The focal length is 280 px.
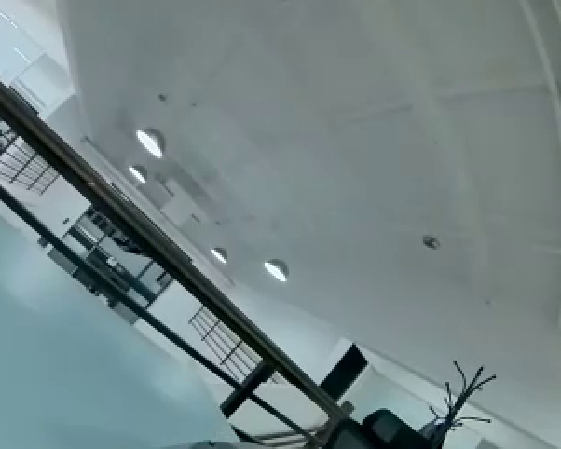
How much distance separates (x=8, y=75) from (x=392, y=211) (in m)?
6.426

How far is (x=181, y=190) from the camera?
20.766 feet

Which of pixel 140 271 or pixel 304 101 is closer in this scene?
pixel 304 101

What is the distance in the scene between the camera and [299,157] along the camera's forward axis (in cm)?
402.1

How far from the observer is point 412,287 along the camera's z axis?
4.190m

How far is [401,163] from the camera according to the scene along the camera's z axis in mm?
3212

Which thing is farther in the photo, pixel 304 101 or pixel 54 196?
pixel 54 196

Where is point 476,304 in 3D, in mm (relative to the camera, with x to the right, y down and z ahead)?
(2756, 953, 3581)

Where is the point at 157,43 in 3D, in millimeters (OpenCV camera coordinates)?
(-1586, -2673, 3630)

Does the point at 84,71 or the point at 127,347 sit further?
the point at 84,71

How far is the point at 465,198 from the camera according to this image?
296.0cm

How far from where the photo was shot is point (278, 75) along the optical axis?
10.887ft

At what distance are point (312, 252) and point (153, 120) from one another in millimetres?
3820

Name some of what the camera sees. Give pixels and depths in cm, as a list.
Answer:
- dark railing (88, 220): 645.7 cm

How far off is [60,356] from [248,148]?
14.160 feet

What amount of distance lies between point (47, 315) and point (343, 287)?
5.185m

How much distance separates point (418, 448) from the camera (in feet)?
3.495

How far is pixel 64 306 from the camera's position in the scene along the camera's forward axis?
440 millimetres
